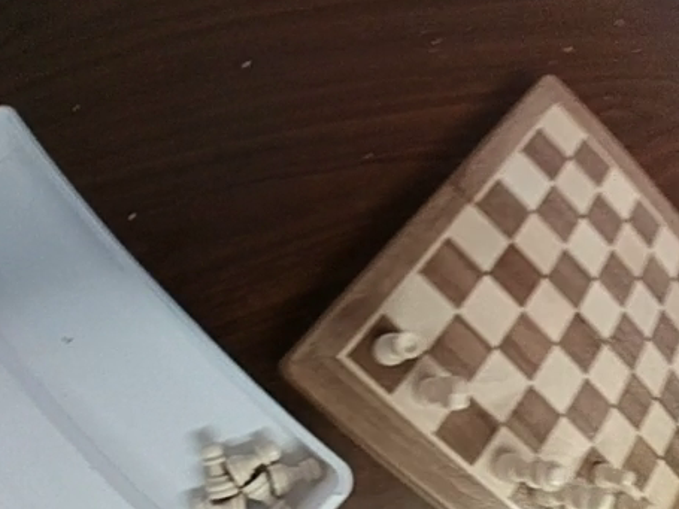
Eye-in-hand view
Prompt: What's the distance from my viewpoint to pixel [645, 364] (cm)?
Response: 28.9

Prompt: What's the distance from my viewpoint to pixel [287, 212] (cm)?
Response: 28.8

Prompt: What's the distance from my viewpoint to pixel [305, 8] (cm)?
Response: 33.4

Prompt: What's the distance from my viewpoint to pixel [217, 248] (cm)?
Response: 27.3

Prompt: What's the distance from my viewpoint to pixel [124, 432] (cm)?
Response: 23.1

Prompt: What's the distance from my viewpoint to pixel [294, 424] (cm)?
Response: 21.7

